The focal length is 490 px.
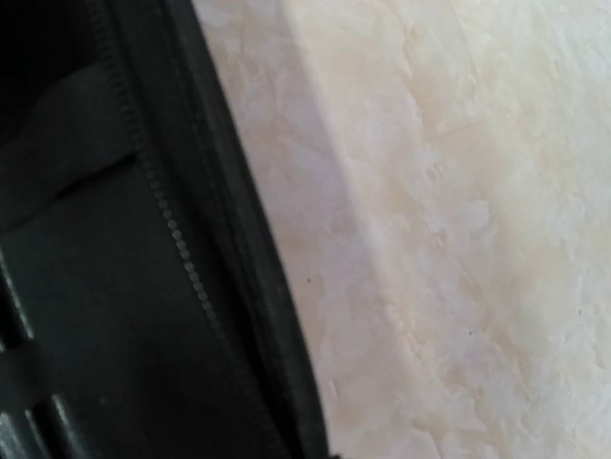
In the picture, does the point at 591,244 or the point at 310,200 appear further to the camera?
the point at 591,244

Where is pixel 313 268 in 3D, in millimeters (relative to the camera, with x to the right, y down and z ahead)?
(5, 14, 180)

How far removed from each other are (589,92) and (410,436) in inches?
8.90

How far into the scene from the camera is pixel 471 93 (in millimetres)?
220

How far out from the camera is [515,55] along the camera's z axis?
23.7 cm

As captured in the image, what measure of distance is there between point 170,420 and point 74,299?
4.7cm

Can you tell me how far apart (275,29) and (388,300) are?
115 mm

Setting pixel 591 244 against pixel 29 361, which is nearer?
pixel 29 361

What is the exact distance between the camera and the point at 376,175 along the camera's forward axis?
0.194 meters

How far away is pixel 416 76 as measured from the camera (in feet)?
0.679

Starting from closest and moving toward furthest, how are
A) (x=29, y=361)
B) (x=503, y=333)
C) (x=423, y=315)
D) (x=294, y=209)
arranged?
(x=29, y=361) → (x=294, y=209) → (x=423, y=315) → (x=503, y=333)

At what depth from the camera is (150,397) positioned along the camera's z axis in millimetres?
141

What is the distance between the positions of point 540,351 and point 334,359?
0.123 m

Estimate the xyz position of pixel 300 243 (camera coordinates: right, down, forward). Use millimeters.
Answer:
(0, 5, 178)

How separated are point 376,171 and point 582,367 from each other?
0.569ft

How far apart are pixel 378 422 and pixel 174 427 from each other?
8.6 cm

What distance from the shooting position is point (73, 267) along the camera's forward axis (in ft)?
0.441

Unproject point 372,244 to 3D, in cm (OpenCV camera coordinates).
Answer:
(2.9, 0.6, 19.2)

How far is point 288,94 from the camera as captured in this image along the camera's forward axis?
0.590 ft

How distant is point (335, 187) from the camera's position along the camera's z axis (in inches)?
7.33

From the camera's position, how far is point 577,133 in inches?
10.08

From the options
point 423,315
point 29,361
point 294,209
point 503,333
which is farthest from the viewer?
point 503,333

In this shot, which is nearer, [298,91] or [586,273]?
[298,91]
